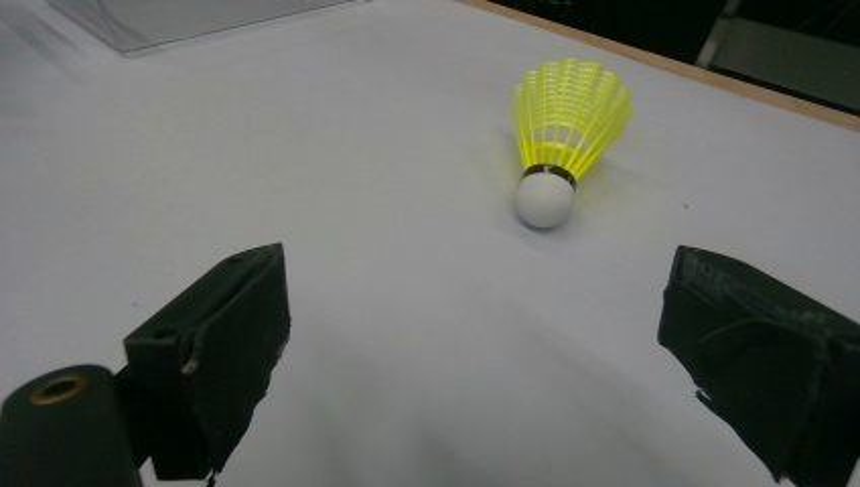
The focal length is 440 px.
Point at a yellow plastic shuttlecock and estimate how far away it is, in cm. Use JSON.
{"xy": [570, 96], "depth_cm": 21.7}
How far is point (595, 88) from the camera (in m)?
0.22
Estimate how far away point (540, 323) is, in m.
0.18
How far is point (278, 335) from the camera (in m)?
0.09
